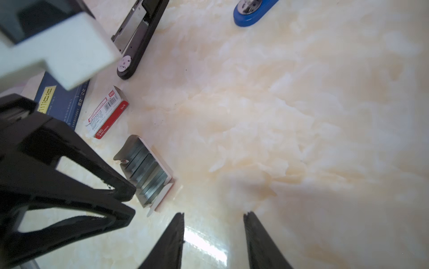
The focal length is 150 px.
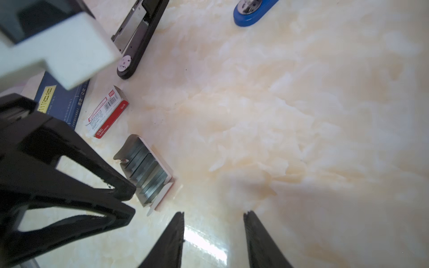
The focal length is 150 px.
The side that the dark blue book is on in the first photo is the left.
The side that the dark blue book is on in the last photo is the left.
